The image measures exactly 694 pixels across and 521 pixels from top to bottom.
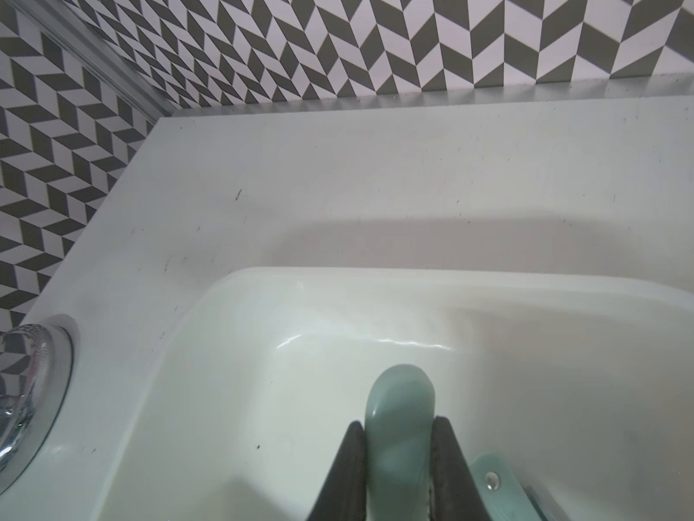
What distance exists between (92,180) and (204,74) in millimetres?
222

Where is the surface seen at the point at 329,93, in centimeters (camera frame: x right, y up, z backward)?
(-1.7, 17.1, -32.5)

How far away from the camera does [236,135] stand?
0.354 meters

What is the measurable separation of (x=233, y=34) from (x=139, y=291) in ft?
0.850

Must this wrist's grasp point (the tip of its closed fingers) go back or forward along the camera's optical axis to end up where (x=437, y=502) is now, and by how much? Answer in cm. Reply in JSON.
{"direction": "back", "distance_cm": 3.1}

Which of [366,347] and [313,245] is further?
[313,245]

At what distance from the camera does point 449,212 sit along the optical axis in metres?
0.202

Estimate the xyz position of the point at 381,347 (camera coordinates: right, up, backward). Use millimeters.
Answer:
(22, -49, -173)

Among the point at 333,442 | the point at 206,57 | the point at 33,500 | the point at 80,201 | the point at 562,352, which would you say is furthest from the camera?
the point at 80,201

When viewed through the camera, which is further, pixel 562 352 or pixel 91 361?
pixel 91 361

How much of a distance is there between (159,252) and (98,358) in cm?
9.9

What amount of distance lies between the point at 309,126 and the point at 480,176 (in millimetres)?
184

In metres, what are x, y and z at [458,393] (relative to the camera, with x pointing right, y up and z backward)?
(0.057, -0.063, -0.144)

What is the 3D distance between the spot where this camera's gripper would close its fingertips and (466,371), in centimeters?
7.5

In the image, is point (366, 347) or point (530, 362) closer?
point (530, 362)

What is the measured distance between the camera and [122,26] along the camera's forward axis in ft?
1.205

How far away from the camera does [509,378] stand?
138 millimetres

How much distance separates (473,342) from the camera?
15.1cm

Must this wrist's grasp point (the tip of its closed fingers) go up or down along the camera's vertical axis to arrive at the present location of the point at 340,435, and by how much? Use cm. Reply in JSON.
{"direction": "down", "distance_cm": 3.8}

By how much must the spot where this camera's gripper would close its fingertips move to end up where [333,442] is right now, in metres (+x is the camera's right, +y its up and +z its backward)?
(-0.019, -0.042, -0.069)

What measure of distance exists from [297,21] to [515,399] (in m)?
0.326

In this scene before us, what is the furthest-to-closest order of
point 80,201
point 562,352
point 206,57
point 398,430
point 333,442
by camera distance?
point 80,201
point 206,57
point 333,442
point 562,352
point 398,430

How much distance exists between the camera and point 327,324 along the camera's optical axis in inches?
7.59

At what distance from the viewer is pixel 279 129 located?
32.6 centimetres

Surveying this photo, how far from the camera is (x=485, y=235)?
0.185m

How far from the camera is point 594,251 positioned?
0.509 ft

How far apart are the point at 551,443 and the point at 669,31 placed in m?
0.247
